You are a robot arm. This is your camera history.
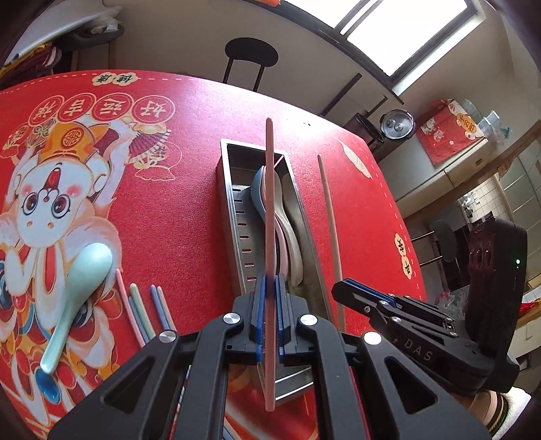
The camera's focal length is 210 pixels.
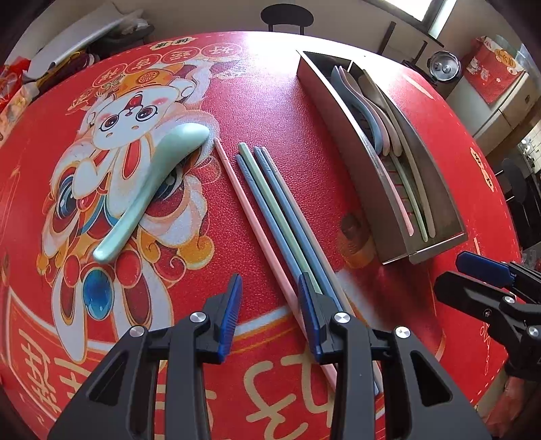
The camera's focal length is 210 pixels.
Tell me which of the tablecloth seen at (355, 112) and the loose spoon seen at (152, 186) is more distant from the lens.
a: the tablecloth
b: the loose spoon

a

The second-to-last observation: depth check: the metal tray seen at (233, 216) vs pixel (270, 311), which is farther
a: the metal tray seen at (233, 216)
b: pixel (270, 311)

a

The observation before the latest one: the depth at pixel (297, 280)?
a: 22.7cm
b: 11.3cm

a

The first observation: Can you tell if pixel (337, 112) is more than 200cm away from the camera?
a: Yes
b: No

b

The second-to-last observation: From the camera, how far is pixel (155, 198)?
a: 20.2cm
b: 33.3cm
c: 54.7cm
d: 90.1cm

a

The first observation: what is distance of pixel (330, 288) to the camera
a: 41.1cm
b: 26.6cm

b

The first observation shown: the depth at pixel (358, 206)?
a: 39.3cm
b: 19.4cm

a

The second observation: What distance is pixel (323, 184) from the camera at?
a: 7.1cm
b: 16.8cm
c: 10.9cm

b

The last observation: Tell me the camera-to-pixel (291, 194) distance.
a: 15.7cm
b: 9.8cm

a

